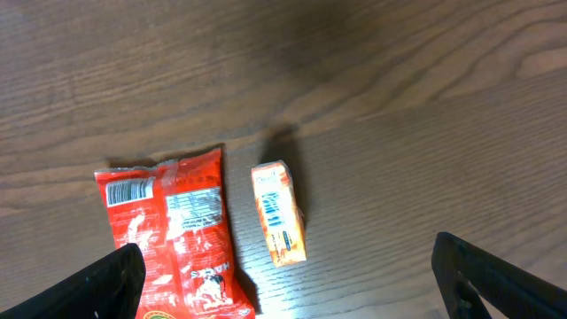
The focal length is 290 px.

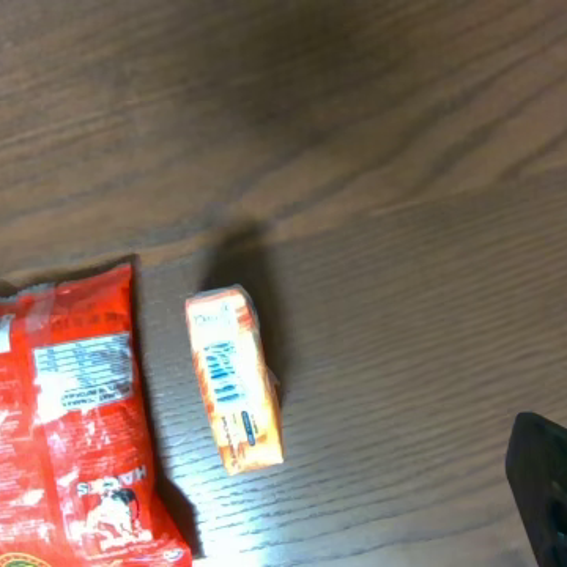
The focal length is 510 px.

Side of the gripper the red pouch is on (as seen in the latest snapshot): left
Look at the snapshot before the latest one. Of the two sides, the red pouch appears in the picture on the left.
